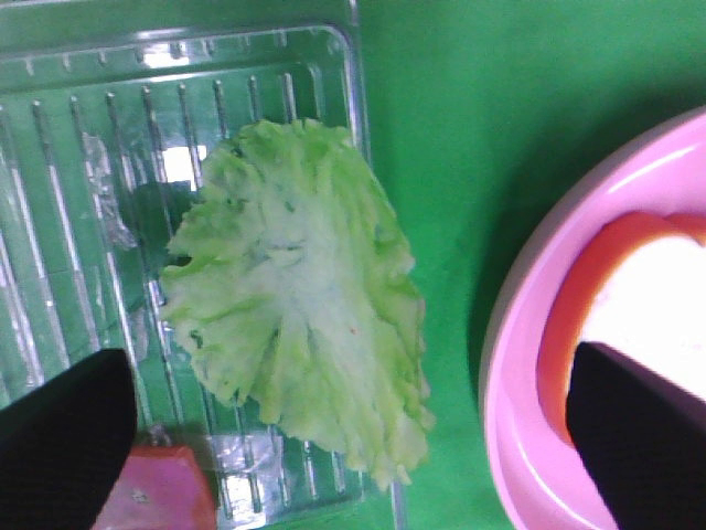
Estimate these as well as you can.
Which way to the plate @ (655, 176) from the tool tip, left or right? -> right
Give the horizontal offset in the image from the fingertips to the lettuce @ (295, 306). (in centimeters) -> 1.7 left
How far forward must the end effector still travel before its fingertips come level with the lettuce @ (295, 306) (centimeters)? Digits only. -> 5.9
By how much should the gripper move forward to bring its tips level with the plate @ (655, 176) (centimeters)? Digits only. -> 8.8
